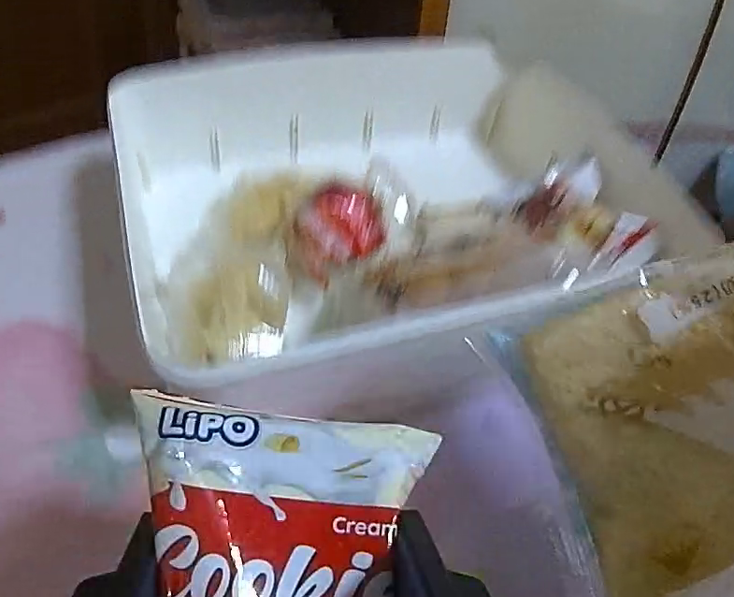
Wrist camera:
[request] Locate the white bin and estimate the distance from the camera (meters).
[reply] column 330, row 348, 0.207 m
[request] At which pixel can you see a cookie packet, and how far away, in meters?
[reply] column 280, row 563, 0.095 m
